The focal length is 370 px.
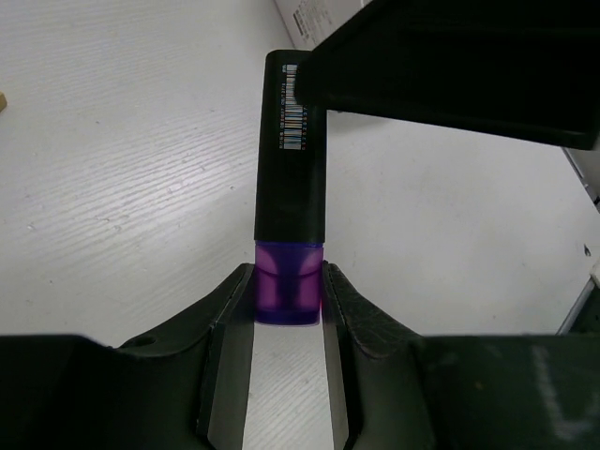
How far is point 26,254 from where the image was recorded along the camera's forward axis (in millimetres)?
205

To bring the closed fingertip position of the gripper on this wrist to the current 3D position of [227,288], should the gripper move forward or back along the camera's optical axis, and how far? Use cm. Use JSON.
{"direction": "back", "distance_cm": 3.5}

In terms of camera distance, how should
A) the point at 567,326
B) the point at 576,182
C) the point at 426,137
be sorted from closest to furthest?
the point at 426,137 < the point at 567,326 < the point at 576,182

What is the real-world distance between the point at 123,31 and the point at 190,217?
148 mm

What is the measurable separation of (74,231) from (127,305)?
0.179 ft

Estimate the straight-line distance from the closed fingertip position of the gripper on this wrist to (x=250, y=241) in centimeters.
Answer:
12.5

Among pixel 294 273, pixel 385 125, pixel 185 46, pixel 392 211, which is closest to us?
pixel 294 273

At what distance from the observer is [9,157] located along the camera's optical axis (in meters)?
0.213

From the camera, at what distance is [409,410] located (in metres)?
0.030

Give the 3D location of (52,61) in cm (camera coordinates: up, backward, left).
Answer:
(11.1, -23.8, 16.4)

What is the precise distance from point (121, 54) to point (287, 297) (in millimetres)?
233

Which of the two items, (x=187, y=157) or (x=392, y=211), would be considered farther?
(x=392, y=211)

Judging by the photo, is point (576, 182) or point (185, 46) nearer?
point (185, 46)

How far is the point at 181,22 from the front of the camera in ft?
0.952

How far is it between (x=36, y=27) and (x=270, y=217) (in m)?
0.231

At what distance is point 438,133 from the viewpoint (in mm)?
406

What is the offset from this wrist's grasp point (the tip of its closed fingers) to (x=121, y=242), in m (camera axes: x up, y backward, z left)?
(0.009, -0.080, 0.108)

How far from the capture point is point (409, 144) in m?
0.379

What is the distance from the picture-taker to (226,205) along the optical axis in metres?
0.269

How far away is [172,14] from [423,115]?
0.271m

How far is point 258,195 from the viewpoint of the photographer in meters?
0.139

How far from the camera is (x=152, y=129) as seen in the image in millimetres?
257

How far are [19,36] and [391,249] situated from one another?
1.027 ft

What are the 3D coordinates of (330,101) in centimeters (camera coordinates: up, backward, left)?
(3.9, -11.1, -0.8)

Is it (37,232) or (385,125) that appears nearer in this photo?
(37,232)

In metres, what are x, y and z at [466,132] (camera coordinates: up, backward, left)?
(0.115, -0.431, -0.194)

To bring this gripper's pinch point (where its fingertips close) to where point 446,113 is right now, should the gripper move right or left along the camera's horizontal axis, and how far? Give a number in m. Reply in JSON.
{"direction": "right", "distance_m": 0.045}
